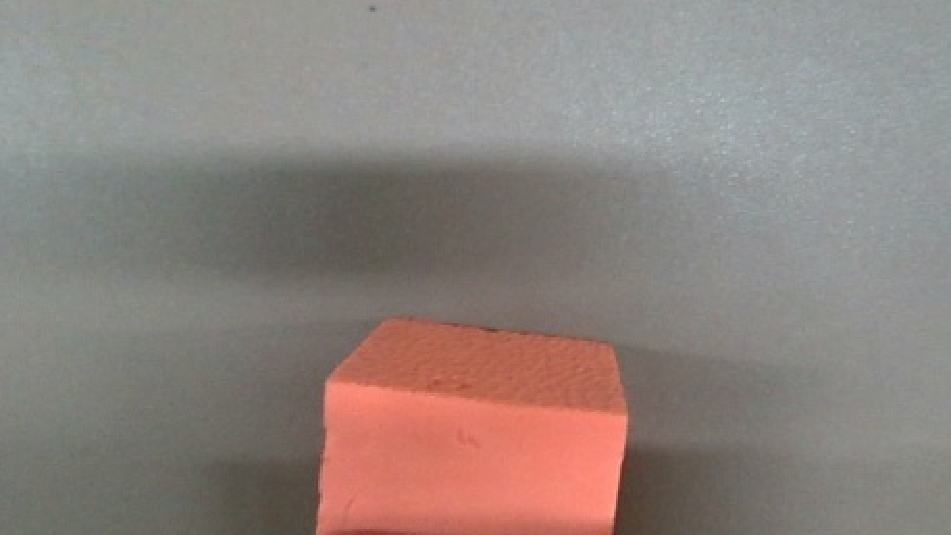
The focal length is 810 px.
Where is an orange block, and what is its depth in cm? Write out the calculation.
Location: (473, 448)
Endpoints: (320, 490), (612, 523)
Apparent size = √((612 - 320)² + (523 - 490)²) = 294 px
True size ≈ 5.7 cm
Distance from the camera = focal length × true size / apparent size = 810 × 5.7 / 294 = 15.7 cm
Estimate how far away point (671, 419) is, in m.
0.214
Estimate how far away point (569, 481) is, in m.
0.157
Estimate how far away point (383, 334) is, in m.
0.194
